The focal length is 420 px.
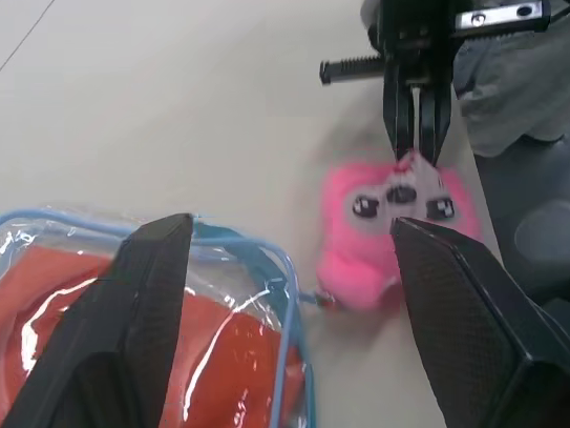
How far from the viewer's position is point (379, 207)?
224mm

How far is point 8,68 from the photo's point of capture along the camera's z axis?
402 millimetres

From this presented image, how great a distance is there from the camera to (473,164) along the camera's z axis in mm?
290

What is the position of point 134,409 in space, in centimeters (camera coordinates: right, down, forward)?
(-2.3, 3.1, 6.4)

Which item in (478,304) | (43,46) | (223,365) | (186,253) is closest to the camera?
(478,304)

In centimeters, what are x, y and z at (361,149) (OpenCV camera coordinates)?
(5.5, -4.7, 30.2)

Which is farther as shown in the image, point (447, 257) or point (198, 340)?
point (198, 340)

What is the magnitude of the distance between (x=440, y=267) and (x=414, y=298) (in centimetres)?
1.4

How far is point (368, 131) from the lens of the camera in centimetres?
31.3

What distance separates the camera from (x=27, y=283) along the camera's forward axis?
0.237 m

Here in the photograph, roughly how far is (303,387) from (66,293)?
14.4 cm

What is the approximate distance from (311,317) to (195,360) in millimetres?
68

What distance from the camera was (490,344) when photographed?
6.4cm

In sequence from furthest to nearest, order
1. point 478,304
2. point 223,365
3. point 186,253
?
point 223,365
point 186,253
point 478,304

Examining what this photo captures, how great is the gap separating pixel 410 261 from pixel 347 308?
152 millimetres

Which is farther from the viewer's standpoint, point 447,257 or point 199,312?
point 199,312

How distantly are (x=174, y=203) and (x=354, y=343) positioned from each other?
5.85 inches

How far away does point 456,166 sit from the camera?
0.289 metres

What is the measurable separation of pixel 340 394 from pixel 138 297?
175mm

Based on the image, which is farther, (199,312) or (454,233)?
(199,312)

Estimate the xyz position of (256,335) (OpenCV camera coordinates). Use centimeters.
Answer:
(-1.5, 6.4, 21.7)

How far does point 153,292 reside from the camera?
0.230 ft

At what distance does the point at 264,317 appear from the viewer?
0.750 ft
